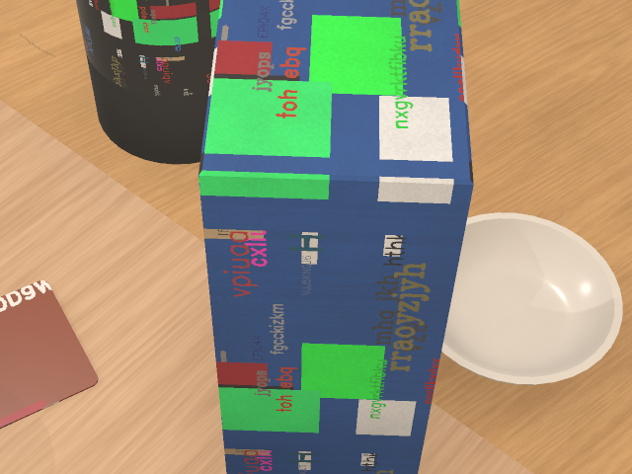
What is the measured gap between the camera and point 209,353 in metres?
0.418

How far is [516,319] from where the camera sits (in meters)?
0.426

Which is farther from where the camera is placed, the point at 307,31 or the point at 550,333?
the point at 550,333

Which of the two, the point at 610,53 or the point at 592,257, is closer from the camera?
the point at 592,257

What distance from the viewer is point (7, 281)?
437 millimetres

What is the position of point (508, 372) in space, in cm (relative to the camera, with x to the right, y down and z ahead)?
(7.0, 4.9, 40.6)

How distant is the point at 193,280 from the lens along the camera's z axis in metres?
0.439

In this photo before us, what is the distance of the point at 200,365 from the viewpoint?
16.32 inches

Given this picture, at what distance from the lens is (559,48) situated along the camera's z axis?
528 mm

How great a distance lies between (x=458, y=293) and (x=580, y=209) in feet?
0.237

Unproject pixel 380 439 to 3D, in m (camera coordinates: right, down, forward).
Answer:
(0.019, 0.060, 0.331)

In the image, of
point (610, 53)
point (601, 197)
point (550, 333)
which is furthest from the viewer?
point (610, 53)

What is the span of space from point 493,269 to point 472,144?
0.235 ft

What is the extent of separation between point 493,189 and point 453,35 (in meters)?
0.207

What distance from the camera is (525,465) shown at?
392 mm

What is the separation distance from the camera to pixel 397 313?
28.1 cm

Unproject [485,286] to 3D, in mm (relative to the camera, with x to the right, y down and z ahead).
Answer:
(66, 19, 435)

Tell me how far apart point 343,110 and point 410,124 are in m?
0.016

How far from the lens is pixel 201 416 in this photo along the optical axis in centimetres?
40.1

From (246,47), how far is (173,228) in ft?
0.646

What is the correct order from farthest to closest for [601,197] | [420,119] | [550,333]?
[601,197], [550,333], [420,119]

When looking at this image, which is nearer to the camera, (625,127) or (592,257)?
(592,257)
